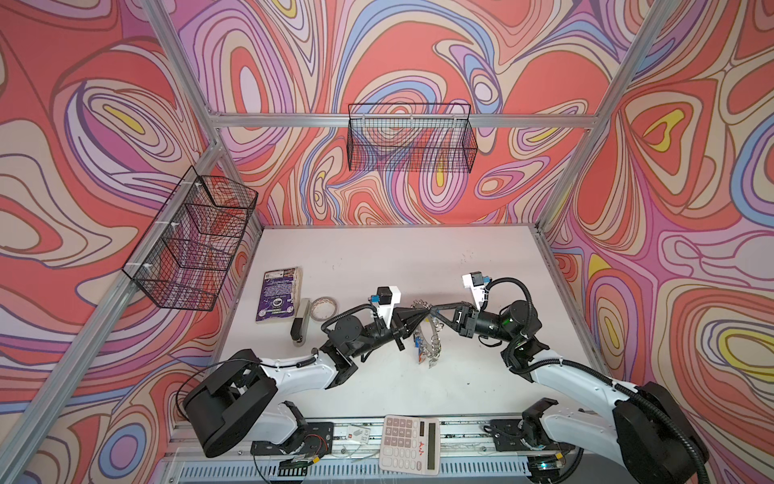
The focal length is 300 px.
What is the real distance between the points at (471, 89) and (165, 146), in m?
0.863
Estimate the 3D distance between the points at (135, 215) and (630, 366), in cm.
132.1
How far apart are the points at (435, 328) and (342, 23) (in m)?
0.809
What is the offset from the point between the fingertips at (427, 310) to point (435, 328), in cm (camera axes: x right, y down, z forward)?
1.7, 3.9, -1.7
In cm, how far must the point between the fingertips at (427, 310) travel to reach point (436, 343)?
7.9
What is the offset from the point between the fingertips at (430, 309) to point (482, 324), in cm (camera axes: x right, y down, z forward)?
11.3, 2.8, -4.0
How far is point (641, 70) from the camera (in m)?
0.804
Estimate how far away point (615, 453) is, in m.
0.477
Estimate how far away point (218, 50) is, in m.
0.789
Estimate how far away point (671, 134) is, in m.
0.706
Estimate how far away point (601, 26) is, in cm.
77.5
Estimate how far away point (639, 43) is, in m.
0.774
